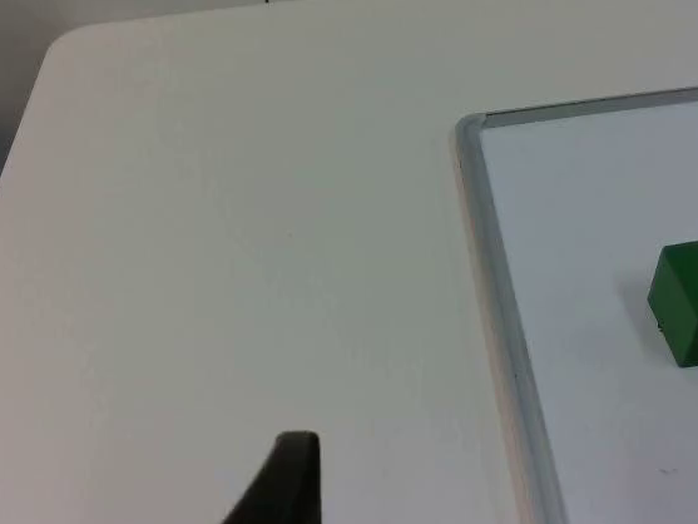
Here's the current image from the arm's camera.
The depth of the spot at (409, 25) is 69.4 centimeters.
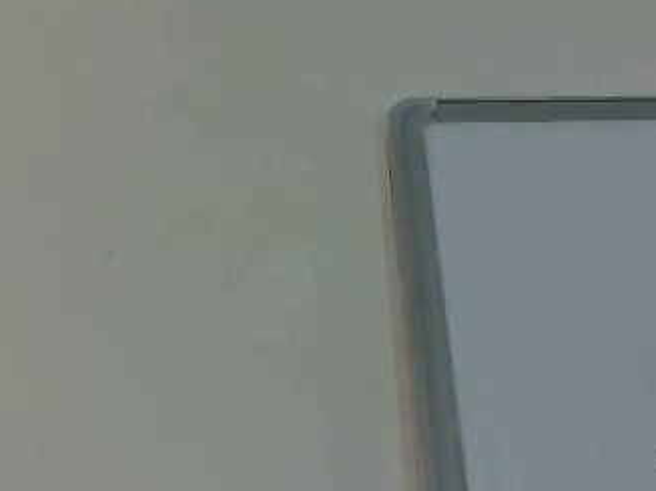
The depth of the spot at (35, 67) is 62.1 centimeters.
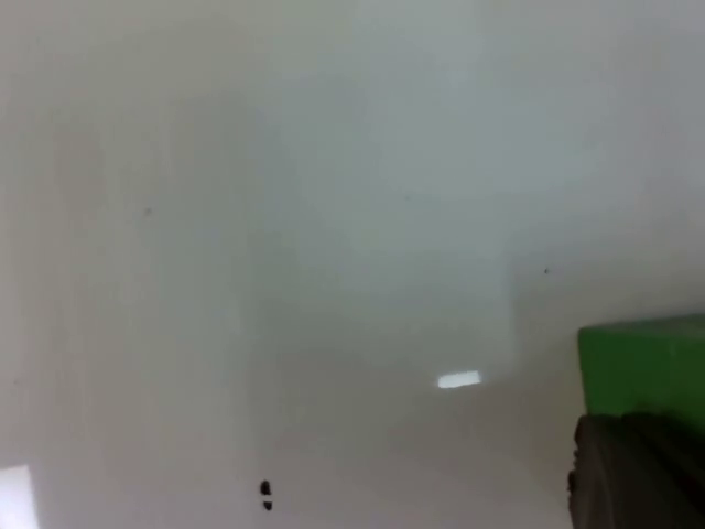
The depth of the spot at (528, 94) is 15.5 centimeters.
